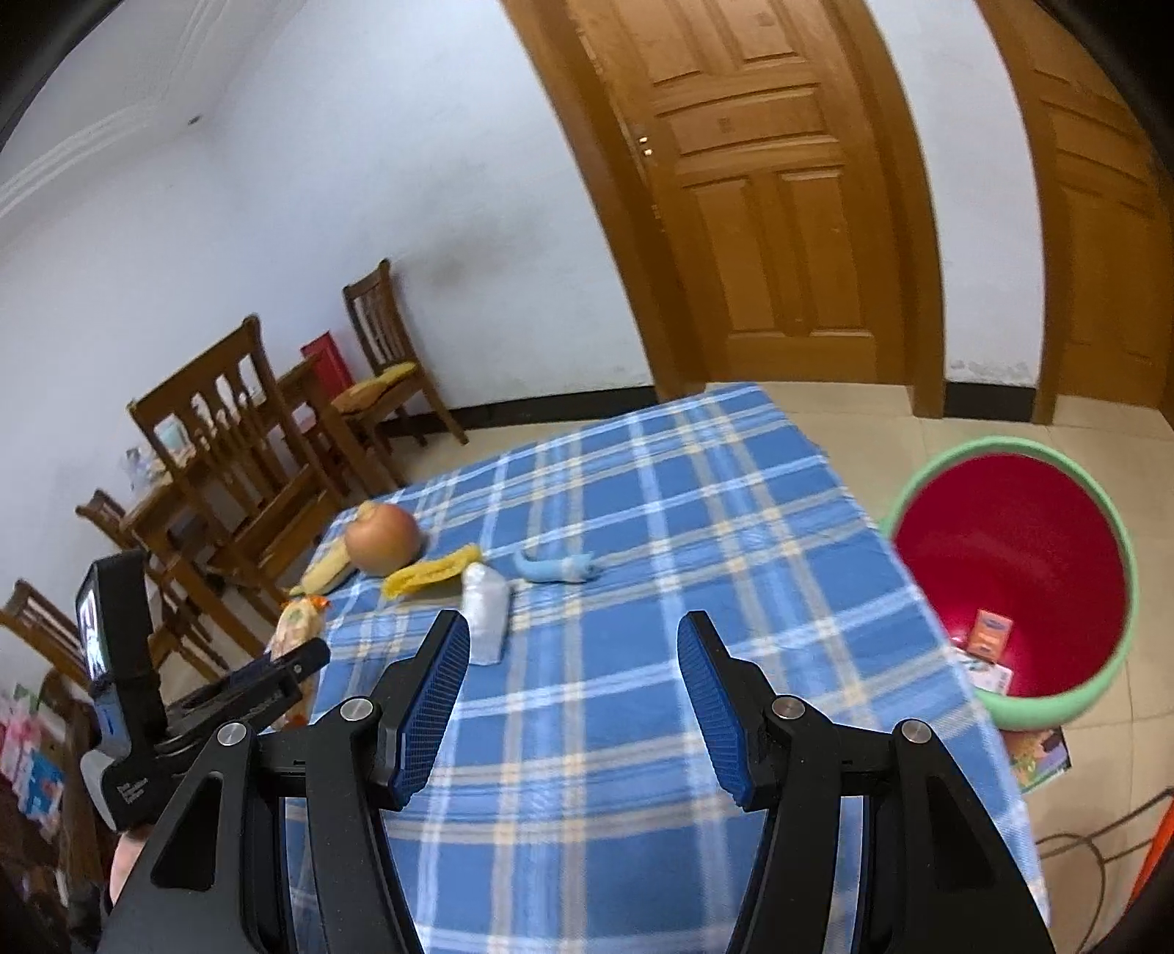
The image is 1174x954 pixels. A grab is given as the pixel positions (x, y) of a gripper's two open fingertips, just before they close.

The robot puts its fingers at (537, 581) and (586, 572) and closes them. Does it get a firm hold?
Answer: No

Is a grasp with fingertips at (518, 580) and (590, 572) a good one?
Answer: No

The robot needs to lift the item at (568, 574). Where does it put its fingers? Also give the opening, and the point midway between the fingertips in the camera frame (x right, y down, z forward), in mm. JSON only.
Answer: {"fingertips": [[550, 606], [555, 549]], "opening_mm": 58, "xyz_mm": [-17, 54, 327]}

